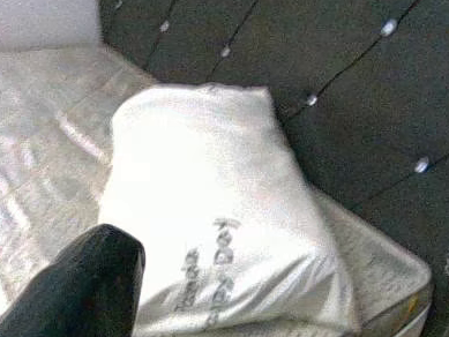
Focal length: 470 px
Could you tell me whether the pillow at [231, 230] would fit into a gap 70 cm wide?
yes
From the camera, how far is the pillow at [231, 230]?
61.7 cm or so.
